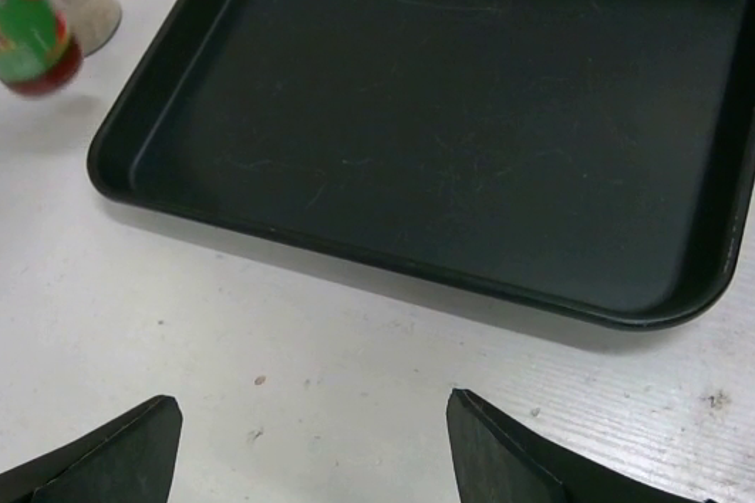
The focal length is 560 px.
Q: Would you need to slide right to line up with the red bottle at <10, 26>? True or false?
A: false
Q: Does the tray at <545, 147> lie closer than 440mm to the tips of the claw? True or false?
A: true
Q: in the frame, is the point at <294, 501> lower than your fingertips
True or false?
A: True.
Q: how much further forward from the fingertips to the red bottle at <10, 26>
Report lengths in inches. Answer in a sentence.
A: Along where the gripper points, the separation between its tips and the red bottle at <10, 26> is 9.5in.
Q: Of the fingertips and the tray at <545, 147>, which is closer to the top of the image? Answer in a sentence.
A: The tray at <545, 147> is closer to the top edge than the fingertips.
